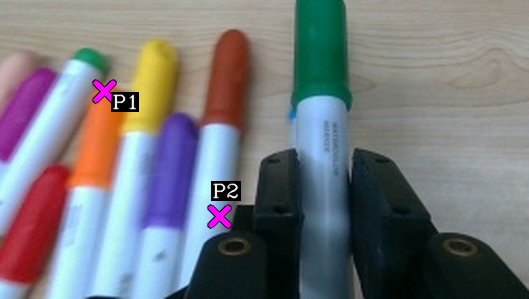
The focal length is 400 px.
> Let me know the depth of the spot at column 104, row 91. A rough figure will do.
roughly 0.17 m
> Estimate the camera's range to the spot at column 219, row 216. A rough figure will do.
roughly 0.14 m
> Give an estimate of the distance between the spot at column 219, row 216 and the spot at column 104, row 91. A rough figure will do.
roughly 0.08 m
